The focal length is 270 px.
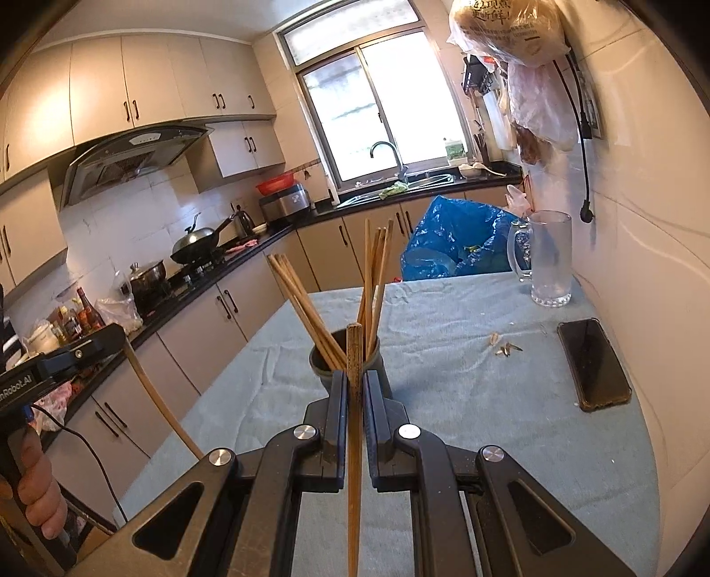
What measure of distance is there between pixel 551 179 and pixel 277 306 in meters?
1.50

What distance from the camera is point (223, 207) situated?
183.4 cm

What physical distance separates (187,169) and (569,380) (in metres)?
2.19

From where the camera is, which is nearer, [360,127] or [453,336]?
[453,336]

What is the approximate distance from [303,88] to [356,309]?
7.197ft

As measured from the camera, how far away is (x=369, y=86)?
156.0cm

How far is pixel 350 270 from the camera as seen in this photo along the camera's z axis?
1790mm

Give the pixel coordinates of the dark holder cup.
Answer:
[327, 379]

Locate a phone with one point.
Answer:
(593, 363)

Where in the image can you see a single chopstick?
(353, 444)

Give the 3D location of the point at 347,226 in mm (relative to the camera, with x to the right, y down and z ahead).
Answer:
(-17, -492, 1615)

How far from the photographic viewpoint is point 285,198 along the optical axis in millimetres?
1633

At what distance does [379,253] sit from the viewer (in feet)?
0.99

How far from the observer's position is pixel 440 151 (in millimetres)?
1701

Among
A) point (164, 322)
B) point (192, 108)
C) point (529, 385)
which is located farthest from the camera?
point (192, 108)

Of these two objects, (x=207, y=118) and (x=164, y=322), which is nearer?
(x=164, y=322)

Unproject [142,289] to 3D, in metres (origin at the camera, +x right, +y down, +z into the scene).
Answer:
(-0.949, -0.079, 0.979)

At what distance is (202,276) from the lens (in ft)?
3.98

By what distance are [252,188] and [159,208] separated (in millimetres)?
910

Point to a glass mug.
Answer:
(548, 257)

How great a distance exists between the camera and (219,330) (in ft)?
3.88
